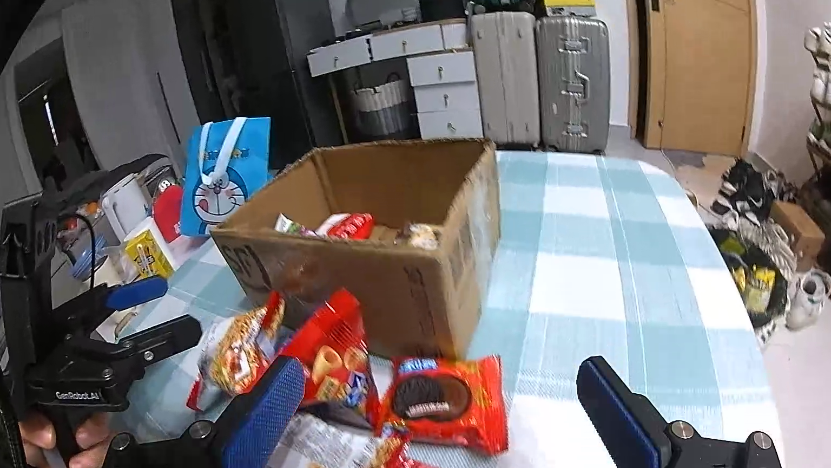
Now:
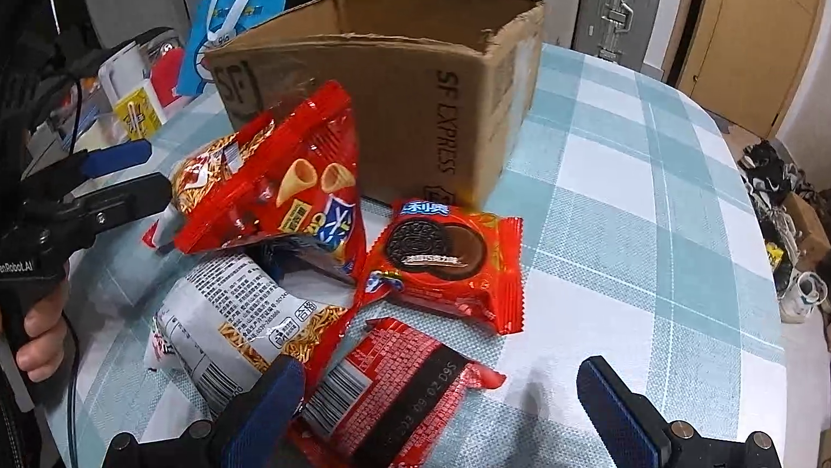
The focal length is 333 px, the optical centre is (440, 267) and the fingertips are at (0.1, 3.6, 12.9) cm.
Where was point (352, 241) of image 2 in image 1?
[369, 399]
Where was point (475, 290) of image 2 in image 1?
[466, 426]
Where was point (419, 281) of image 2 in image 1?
[422, 427]
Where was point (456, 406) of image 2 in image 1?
out of view
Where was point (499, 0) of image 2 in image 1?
[453, 148]
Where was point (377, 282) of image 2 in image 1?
[389, 431]
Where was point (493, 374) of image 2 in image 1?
out of view
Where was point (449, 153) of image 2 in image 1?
[428, 323]
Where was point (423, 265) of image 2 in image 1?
[422, 415]
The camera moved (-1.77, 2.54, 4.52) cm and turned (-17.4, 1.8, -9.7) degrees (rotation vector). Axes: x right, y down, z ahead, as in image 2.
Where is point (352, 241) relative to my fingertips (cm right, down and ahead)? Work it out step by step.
Same point in image 1: (369, 399)
Lens distortion: too large to triangulate
Estimated depth ≈ 14.8 cm
Right of the camera = (x - centre x) * depth / focal length = (352 - 440) * 14.8 / 333 = -3.9 cm
Down from the camera = (y - centre y) * depth / focal length = (241 - 267) * 14.8 / 333 = -1.2 cm
Offset = (right, down, depth) - fingertips = (-3.9, -1.2, 14.8) - (0.1, 3.6, 12.9) = (-4.0, -4.8, 1.9) cm
Between the fingers? no
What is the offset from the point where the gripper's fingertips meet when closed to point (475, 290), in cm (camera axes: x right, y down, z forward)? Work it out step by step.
Same point in image 1: (466, 426)
Lens distortion: small
Without the rotation = (466, 426) rotated by (17.4, -1.8, 9.7) degrees = (437, 316)
Shift in x = 437 - 475 = -38 px
Pixels from centre = 437 - 440 = -3 px
Depth = (focal length * move right - pixels from centre * move ahead) / shift = (333 * (-1.77) - (-3) * 4.52) / (-38) = (-589.41 - (-13.56)) / (-38) = -575.85 / (-38) = 15.2 cm
Right of the camera = (x - centre x) * depth / focal length = (475 - 440) * 15.2 / 333 = 1.6 cm
Down from the camera = (y - centre y) * depth / focal length = (290 - 267) * 15.2 / 333 = 1.0 cm
Offset = (right, down, depth) - fingertips = (1.6, 1.0, 15.2) - (0.1, 3.6, 12.9) = (1.5, -2.6, 2.3) cm
Between the fingers? no
